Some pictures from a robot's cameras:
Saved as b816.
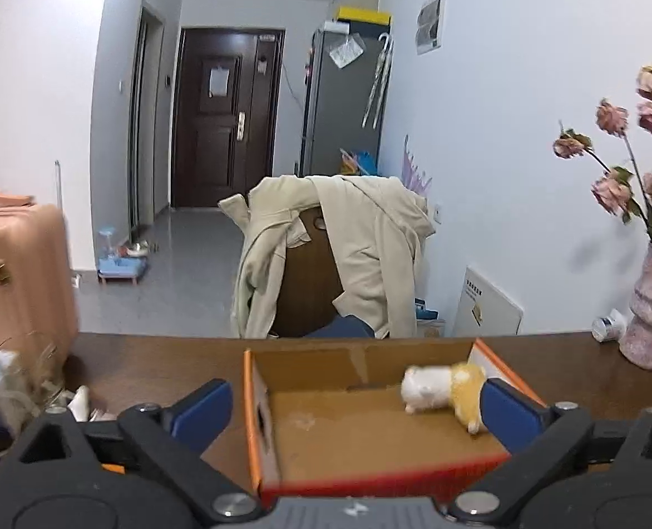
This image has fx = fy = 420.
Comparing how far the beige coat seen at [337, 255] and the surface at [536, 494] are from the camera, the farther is the beige coat seen at [337, 255].
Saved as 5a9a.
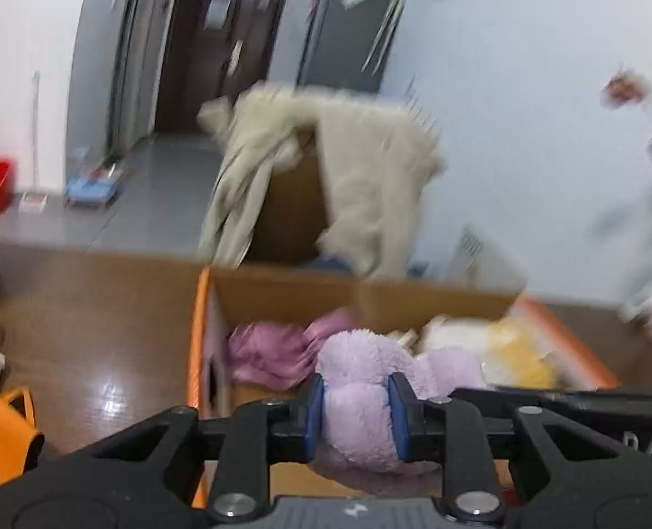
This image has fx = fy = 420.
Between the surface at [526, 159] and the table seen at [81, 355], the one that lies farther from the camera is the surface at [526, 159].
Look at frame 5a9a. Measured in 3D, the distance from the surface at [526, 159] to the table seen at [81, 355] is 125.4 centimeters.
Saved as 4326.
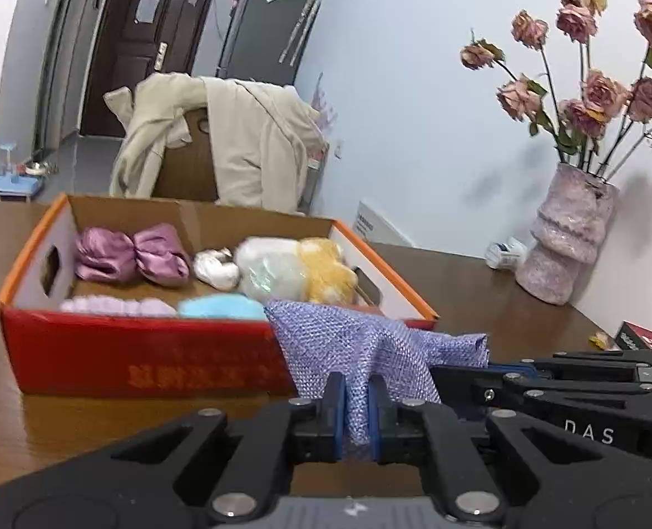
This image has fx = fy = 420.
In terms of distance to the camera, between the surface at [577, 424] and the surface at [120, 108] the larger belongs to the surface at [120, 108].
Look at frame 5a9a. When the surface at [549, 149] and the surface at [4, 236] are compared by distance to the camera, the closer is the surface at [549, 149].
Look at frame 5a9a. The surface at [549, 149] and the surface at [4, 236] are 257.2 centimeters apart.
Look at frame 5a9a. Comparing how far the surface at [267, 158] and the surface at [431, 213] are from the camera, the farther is the surface at [431, 213].
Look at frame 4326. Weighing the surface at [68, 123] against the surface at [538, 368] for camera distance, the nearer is the surface at [538, 368].
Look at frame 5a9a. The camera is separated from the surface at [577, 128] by 93.1 centimeters.
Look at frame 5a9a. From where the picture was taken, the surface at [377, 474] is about 13.0 centimeters away.
